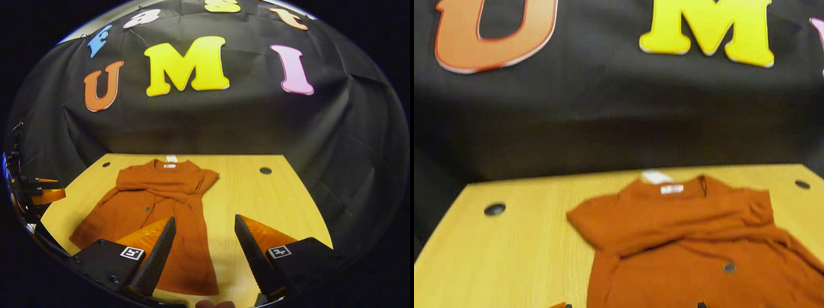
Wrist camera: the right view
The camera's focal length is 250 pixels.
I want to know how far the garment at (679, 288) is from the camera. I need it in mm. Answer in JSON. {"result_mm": 280}
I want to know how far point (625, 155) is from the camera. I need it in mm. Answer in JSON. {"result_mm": 623}
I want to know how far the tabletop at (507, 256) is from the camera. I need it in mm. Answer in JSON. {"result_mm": 355}
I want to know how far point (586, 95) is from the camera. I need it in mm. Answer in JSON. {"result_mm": 531}
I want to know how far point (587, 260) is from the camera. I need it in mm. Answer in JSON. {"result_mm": 349}
